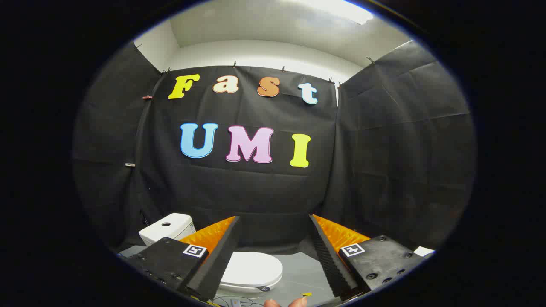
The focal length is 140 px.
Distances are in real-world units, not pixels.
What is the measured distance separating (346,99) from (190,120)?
1.32 m

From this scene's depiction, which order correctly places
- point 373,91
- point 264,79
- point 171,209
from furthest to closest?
point 264,79, point 171,209, point 373,91

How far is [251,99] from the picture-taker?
1.01 metres

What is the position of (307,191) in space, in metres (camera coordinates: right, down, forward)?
(0.256, 0.301, 1.100)

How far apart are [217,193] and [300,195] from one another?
0.64 meters

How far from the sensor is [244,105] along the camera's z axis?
99.8 cm

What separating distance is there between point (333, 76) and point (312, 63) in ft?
0.94

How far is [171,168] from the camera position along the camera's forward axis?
854 millimetres

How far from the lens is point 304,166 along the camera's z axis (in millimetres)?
1089

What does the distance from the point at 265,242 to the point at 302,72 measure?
1.86m

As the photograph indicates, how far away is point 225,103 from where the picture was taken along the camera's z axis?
96.9 cm

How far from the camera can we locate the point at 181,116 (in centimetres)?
89.1

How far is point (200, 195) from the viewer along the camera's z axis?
0.90m

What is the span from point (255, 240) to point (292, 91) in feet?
4.96

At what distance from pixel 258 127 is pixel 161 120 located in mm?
875

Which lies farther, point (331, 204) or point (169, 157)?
point (331, 204)

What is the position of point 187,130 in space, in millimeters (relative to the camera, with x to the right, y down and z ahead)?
(-685, -257, 902)

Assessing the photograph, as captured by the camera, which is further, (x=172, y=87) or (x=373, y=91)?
(x=172, y=87)

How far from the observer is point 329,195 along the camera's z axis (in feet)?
3.61

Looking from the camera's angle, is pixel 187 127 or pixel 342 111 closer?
pixel 187 127

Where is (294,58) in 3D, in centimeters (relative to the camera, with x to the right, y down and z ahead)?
(19.4, -122.3, 108.4)

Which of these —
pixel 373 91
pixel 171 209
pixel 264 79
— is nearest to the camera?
pixel 373 91

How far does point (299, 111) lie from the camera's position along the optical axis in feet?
3.58
